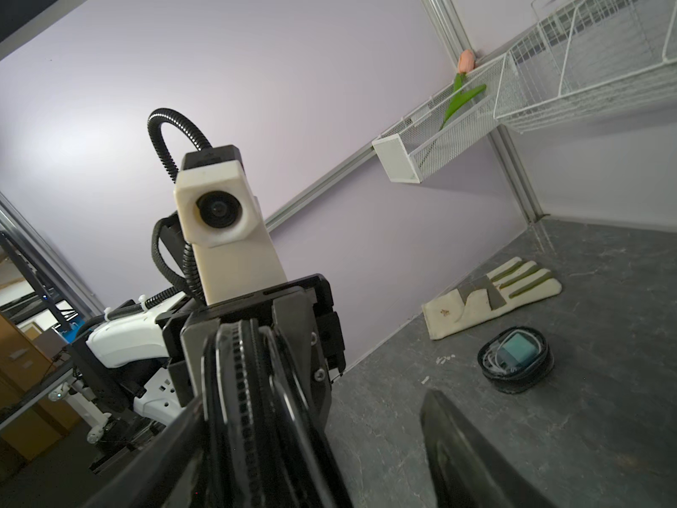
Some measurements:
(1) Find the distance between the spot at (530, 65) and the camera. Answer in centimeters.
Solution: About 57.9 cm.
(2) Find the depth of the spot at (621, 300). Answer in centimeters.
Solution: Its depth is about 47.8 cm.
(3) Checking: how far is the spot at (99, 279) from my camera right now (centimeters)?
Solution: That's 59.8 cm.
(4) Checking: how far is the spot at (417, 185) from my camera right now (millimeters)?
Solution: That's 727 mm.
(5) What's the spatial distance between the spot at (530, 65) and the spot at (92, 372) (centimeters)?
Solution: ~87.8 cm
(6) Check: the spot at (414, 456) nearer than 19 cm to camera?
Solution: no
